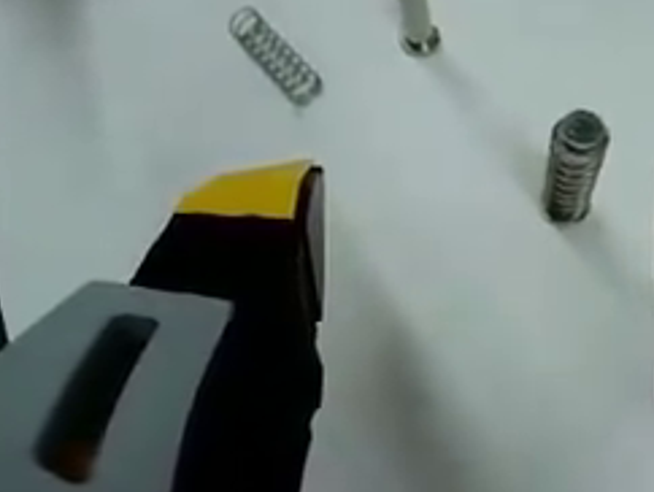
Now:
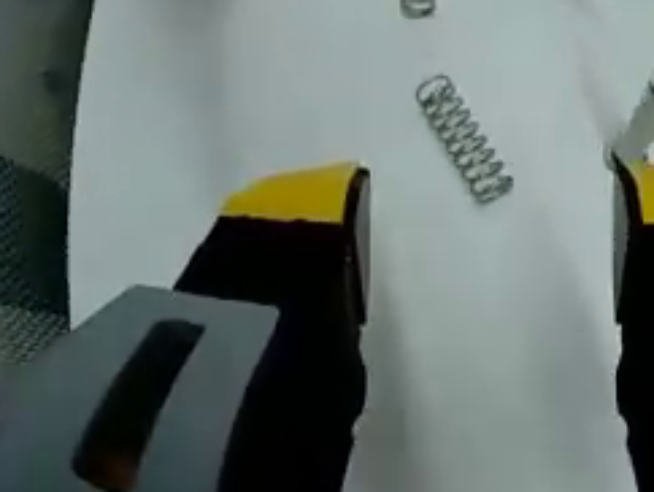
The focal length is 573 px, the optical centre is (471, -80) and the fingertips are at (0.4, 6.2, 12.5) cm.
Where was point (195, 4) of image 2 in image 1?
[58, 22]
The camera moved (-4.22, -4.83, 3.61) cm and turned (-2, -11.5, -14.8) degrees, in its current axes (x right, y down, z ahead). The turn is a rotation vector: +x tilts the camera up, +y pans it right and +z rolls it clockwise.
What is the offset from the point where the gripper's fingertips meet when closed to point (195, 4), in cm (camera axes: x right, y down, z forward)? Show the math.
In image 1: (58, 22)
Lens distortion: too large to triangulate
Estimated depth ≈ 25.0 cm
Right of the camera ≈ -13.2 cm
Down from the camera ≈ 4.0 cm
Offset = (right, down, depth) - fingertips = (-13.2, 4.0, 25.0) - (0.4, 6.2, 12.5) = (-13.6, -2.2, 12.5) cm
Would the fingertips close on that exact spot? no
